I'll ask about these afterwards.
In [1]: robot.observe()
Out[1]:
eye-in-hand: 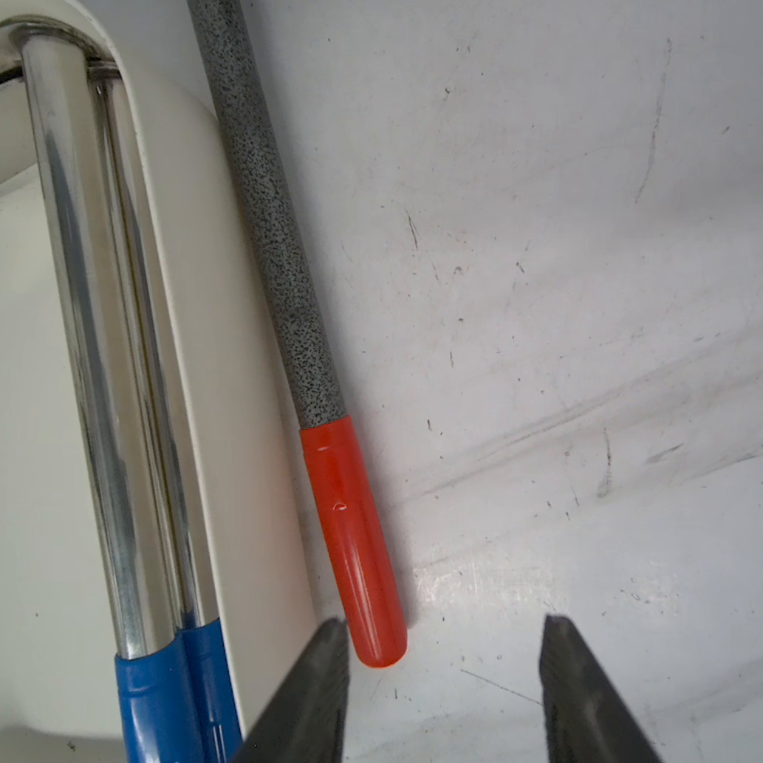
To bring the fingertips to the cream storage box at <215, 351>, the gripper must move 3.6 inches left, 0.2 inches up and 4.4 inches forward.
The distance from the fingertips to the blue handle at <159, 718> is 7.2 inches.
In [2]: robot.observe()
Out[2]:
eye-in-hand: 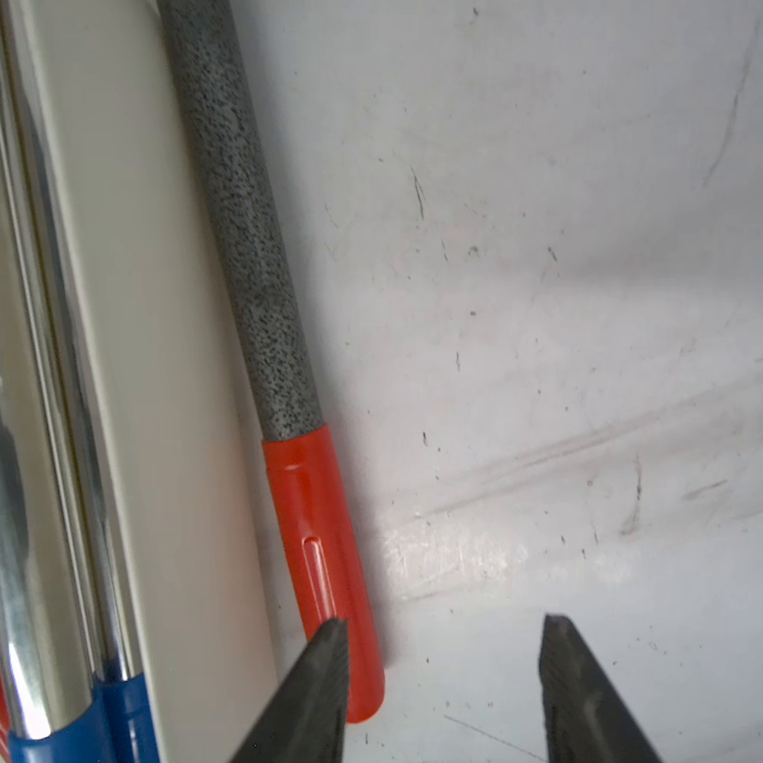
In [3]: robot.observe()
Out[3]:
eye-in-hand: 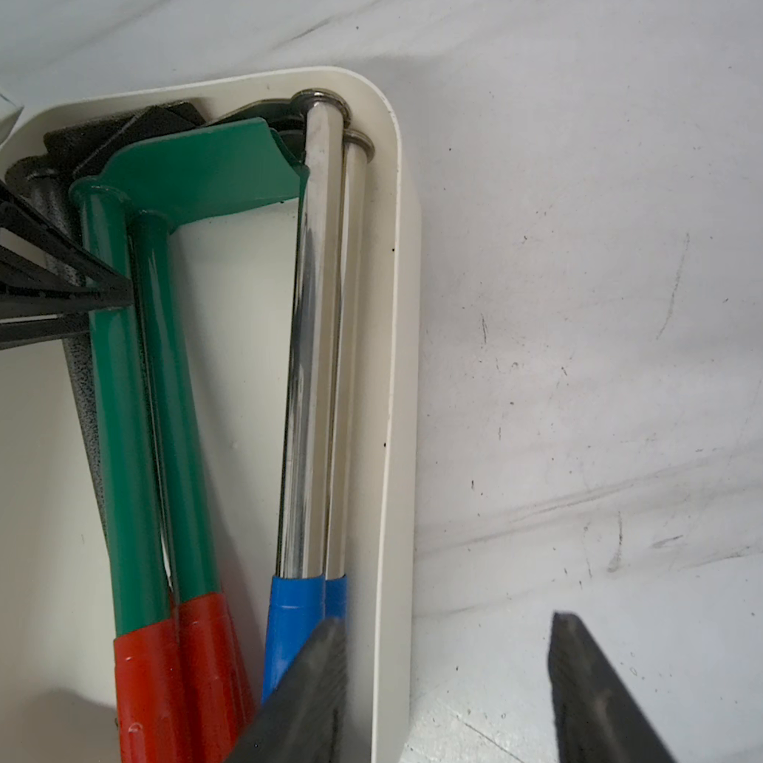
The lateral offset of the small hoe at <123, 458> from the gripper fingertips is 6.9 inches left.
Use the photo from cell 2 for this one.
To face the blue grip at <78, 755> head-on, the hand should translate 4.6 inches left and 3.4 inches down.
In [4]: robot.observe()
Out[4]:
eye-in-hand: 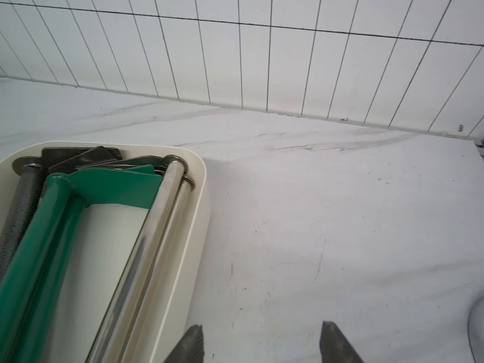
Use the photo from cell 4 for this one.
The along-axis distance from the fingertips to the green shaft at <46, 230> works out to 5.9 inches.
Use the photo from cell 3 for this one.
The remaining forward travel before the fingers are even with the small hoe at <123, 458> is 6.0 inches.
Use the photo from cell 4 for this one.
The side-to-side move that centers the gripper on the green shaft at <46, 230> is 9.3 inches left.
